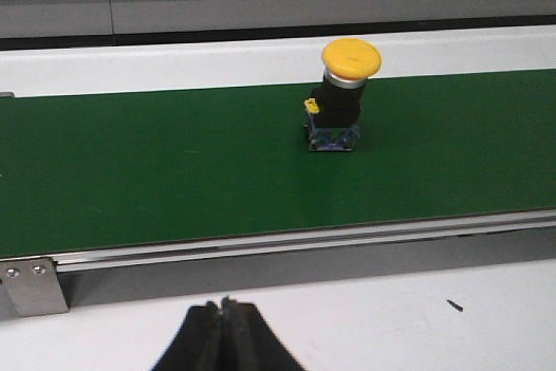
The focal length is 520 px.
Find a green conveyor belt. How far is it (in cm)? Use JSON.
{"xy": [40, 174], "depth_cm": 36.0}
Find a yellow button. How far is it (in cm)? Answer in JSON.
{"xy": [352, 58], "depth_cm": 33.9}
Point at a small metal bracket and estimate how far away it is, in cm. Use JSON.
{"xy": [31, 282], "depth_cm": 33.5}
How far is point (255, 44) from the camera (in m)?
0.589
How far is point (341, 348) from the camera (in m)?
0.370
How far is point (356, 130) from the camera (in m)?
0.377
